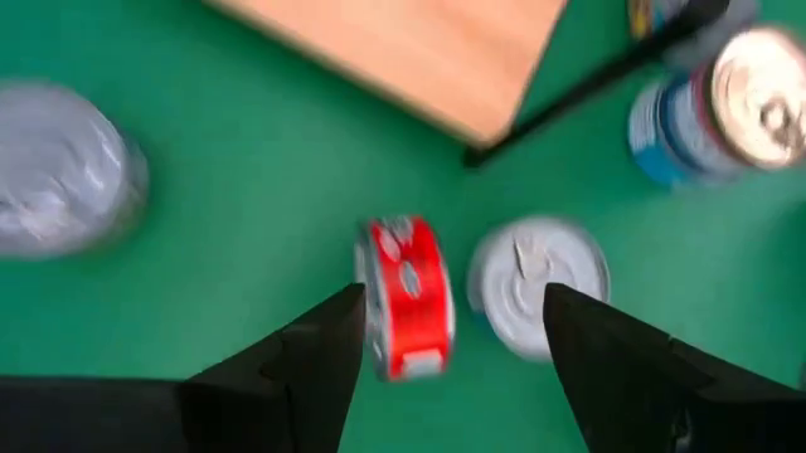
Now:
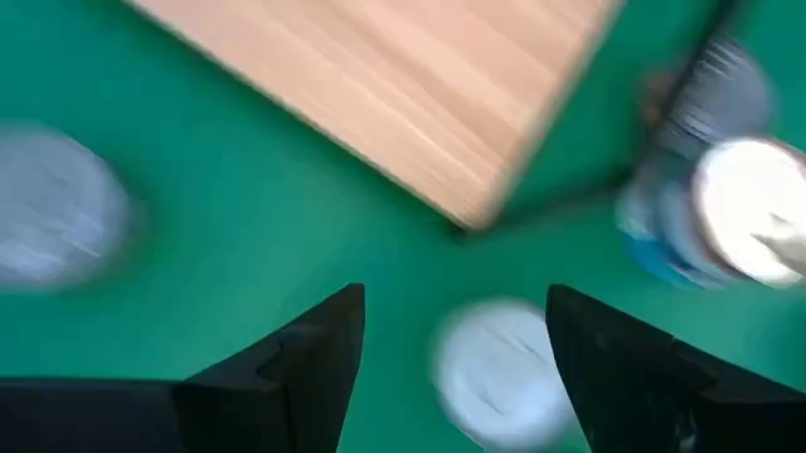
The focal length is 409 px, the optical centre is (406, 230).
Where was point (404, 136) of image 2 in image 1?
[412, 54]
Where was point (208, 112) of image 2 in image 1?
[196, 55]
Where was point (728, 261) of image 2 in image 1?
[736, 146]
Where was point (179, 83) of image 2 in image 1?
[160, 27]
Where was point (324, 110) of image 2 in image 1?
[326, 33]
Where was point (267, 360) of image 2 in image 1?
on the gripper
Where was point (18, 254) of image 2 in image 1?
[19, 222]
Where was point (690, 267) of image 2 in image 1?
[698, 161]
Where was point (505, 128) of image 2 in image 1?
[510, 39]
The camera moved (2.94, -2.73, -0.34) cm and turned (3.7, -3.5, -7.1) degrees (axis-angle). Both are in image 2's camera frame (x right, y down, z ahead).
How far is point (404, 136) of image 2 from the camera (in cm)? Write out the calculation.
Same point in image 1: (412, 54)
Lens distortion: small
With the camera's turn undone = (412, 54) rotated by (-3.7, 3.5, 7.1) degrees = (456, 87)
Disparity in x = 456 - 404 = 52 px
Pixels from centre = 456 - 406 = 50 px
Depth = (focal length · move right - pixels from centre · move ahead) / disparity = (409 · 2.94 - 50 · (-0.34)) / 52 = (1202.46 - (-17)) / 52 = 1219.46 / 52 = 23.5 cm
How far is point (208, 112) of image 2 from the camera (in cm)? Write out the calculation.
Same point in image 1: (196, 55)
Lens distortion: small
With the camera's turn undone = (196, 55) rotated by (-3.7, 3.5, 7.1) degrees = (252, 68)
Disparity in x = 252 - 208 = 44 px
Pixels from centre = 252 - 406 = -154 px
Depth = (focal length · move right - pixels from centre · move ahead) / disparity = (409 · 2.94 - (-154) · (-0.34)) / 44 = (1202.46 - 52.36) / 44 = 1150.1 / 44 = 26.1 cm
